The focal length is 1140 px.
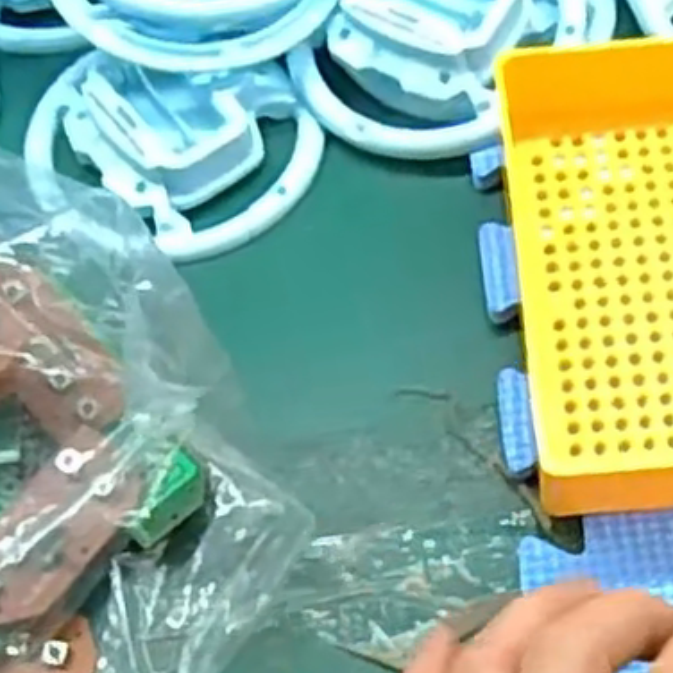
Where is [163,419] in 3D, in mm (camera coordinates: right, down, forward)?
(-46, 23, 307)

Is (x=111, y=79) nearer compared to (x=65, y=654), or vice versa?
(x=65, y=654)

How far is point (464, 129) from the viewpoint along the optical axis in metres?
0.402

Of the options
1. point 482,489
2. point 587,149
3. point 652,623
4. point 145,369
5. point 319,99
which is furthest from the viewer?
point 319,99

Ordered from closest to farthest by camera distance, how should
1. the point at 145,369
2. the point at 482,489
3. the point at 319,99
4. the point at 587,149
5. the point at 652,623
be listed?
the point at 652,623, the point at 145,369, the point at 482,489, the point at 587,149, the point at 319,99

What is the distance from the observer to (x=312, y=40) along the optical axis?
42.4 cm

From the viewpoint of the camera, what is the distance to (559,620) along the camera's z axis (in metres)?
0.253

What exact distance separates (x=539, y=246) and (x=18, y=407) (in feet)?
0.548

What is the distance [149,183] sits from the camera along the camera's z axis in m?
0.403

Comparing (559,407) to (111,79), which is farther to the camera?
(111,79)

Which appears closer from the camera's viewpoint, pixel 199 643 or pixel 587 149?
pixel 199 643

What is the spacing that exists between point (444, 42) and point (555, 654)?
22.7 cm

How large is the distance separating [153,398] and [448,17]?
0.596ft

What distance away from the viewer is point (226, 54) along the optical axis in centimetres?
41.1

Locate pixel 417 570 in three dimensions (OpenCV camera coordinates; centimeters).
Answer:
(2.4, 6.9, 33.0)

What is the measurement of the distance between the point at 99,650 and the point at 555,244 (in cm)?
18.5

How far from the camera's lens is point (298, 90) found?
1.386ft

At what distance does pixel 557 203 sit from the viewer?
0.368m

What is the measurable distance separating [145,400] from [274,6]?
0.177 metres

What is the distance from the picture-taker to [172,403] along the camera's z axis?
1.005 ft

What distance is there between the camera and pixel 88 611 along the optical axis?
1.089 feet

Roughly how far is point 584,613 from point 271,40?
24.4cm

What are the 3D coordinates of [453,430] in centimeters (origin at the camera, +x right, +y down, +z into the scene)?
(3.6, 2.9, 35.0)
